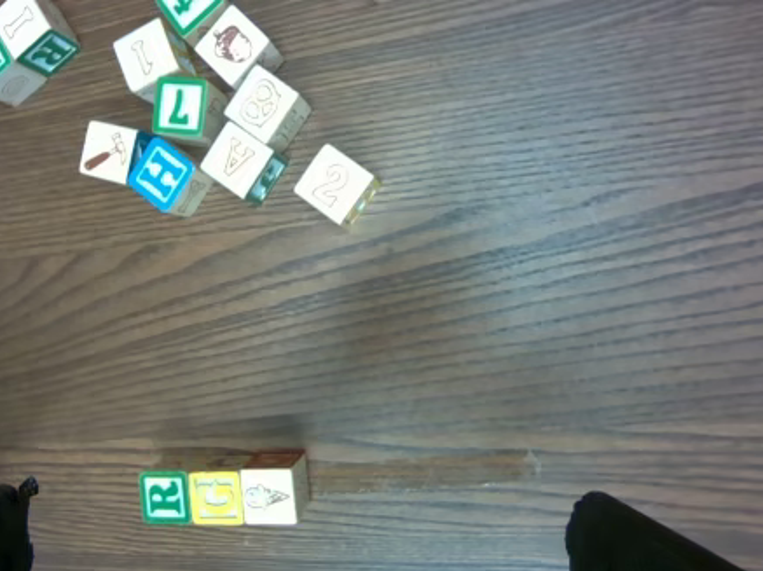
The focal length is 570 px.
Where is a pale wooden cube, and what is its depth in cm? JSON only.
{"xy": [339, 185], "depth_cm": 28.3}
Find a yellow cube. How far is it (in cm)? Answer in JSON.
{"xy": [215, 486], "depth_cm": 30.9}
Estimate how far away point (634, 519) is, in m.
0.079
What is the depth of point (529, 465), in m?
0.298
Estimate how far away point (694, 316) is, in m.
0.276
